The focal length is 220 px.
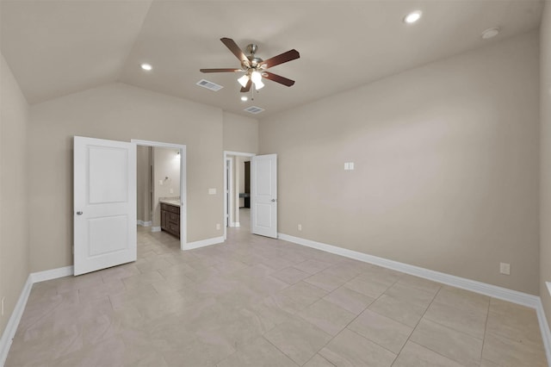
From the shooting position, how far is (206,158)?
4902mm

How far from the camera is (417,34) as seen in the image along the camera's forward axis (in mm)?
2590

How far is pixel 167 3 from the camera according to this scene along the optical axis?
6.79 ft

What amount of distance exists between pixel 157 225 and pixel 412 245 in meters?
6.24

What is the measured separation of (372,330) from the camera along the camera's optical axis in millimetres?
2094

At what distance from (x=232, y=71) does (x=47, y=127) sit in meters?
2.87

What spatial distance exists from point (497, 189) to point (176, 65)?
4.55 metres

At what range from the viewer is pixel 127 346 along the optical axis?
1881 millimetres

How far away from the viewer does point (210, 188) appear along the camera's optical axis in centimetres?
498

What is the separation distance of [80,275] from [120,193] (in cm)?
131

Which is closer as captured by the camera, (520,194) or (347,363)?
(347,363)

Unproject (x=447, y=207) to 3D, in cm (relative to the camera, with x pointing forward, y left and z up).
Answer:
(306, -237, -33)

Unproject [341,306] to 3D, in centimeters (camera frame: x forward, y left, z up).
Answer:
(250, -74, -138)

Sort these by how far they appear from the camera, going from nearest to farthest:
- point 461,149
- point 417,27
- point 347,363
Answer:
point 347,363 < point 417,27 < point 461,149

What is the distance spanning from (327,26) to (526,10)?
6.36 ft

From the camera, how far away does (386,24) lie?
7.91 feet

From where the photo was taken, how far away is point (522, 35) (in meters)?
2.55

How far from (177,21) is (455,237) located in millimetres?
4270

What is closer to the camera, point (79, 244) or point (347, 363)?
point (347, 363)

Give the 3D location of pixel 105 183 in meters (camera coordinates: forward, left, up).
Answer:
(3.53, 2.70, -0.01)

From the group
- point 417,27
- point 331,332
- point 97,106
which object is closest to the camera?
point 331,332

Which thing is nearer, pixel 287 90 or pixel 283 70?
pixel 283 70

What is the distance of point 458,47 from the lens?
2820 mm
